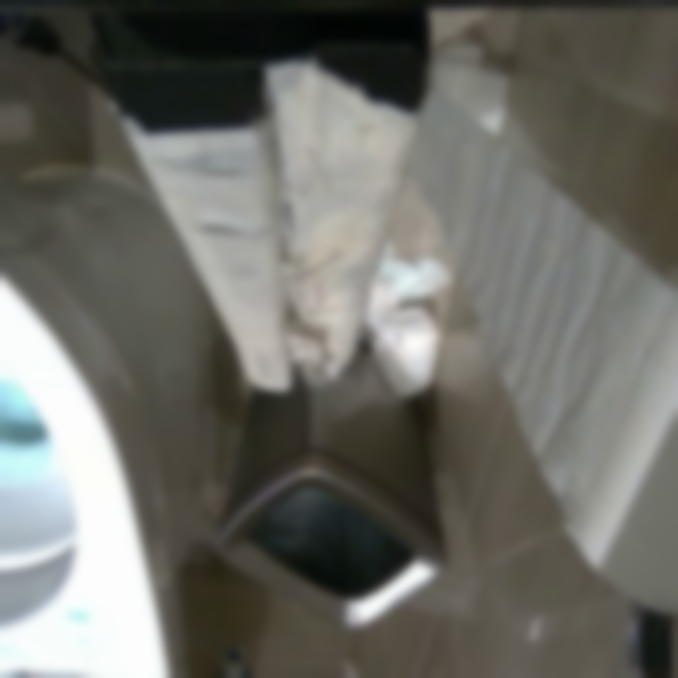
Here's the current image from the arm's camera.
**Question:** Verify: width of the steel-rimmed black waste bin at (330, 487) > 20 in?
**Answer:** No.

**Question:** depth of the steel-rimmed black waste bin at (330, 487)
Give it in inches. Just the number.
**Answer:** 24.2

